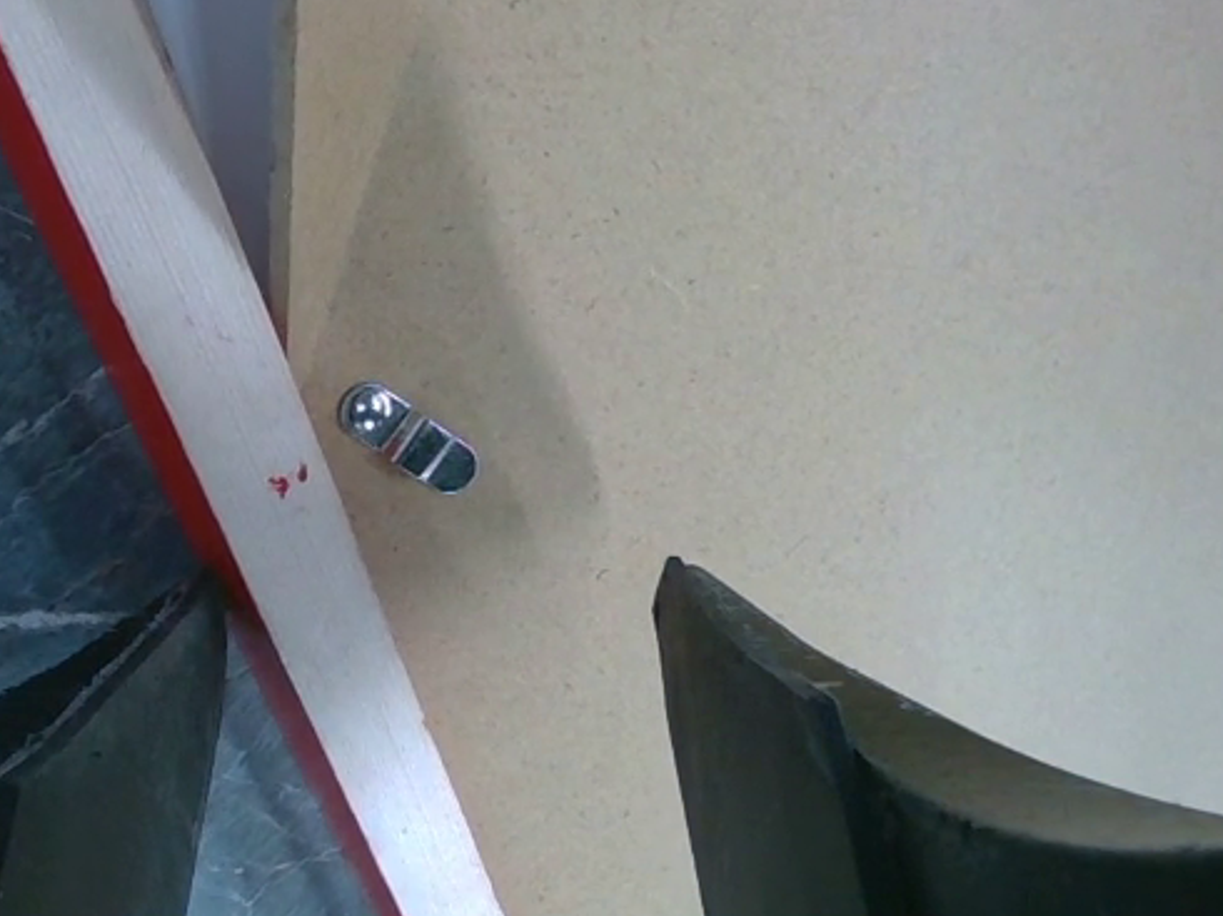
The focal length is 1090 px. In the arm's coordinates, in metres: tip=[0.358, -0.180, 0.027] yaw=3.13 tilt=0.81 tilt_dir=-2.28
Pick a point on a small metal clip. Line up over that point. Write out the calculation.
Small metal clip: at (378, 418)
Going straight down, the gripper lands at: (409, 570)
Offset right in the image: about -0.005 m
Offset up in the image: about 0.024 m
Image right, in the arm's axes = (cos(yaw), sin(yaw)) = (cos(3.13), sin(3.13)) = (-1.000, 0.012)
Image up, in the arm's axes = (-sin(yaw), cos(yaw)) = (-0.012, -1.000)
Move = offset right * image right + offset up * image up = -0.005 * (-1.000, 0.012) + 0.024 * (-0.012, -1.000) = (0.005, -0.024) m
Goal = tip + move = (0.358, -0.180) + (0.005, -0.024) = (0.363, -0.204) m
Distance to move = sqrt(0.005^2 + (-0.024)^2) = 0.025 m
Lined up to begin with (within 0.02 m)? 0.025 >= 0.02, so no
